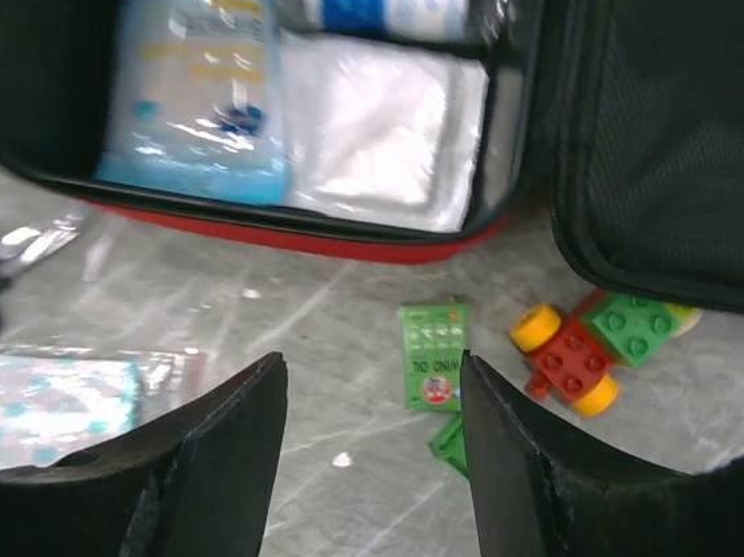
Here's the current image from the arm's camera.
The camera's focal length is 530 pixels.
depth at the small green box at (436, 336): 0.280 m
